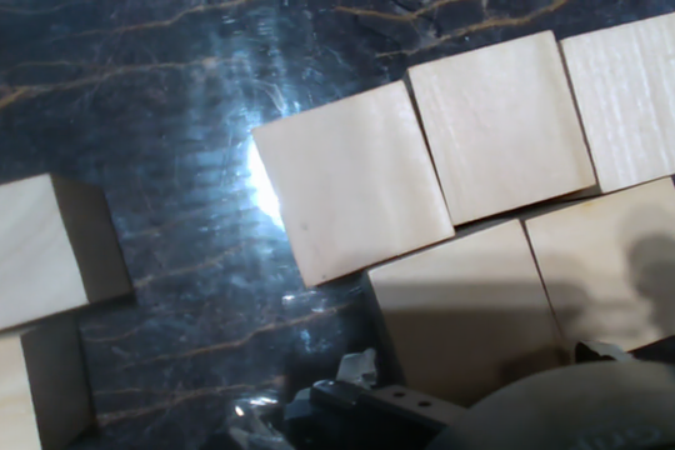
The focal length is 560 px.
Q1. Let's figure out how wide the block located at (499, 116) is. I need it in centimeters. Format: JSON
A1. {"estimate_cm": 5.7}

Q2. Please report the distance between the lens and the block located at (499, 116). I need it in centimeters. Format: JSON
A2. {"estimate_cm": 21.0}

